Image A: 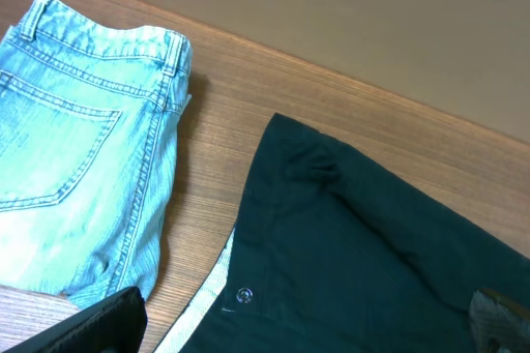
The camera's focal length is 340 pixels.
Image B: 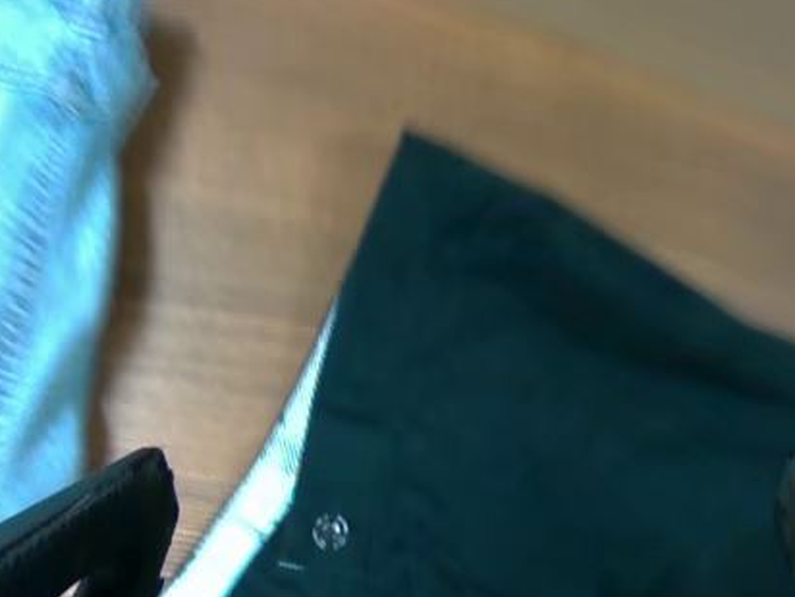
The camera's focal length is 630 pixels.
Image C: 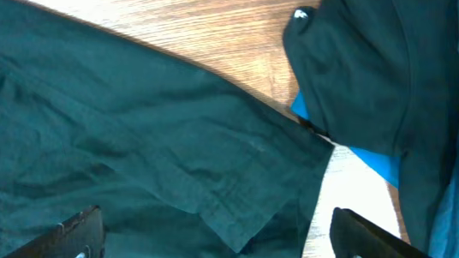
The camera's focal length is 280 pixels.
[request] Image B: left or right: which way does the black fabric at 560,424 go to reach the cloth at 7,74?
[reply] Left.
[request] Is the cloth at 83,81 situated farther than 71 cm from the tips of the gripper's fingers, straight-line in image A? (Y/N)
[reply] N.
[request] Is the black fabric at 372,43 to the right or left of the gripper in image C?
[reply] Right.
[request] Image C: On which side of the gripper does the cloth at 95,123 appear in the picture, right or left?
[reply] Left.
